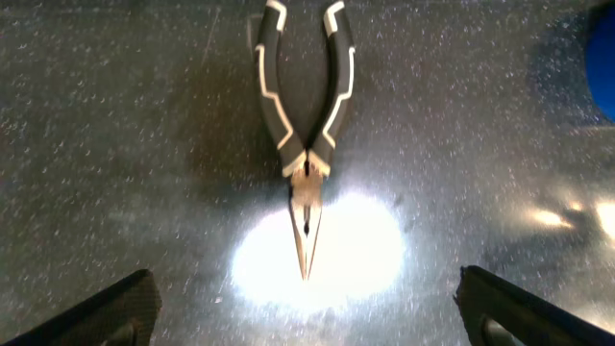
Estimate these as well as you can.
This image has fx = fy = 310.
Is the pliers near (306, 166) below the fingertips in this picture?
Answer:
no
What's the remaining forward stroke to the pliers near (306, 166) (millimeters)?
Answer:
91 millimeters
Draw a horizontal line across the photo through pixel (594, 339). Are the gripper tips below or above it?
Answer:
above
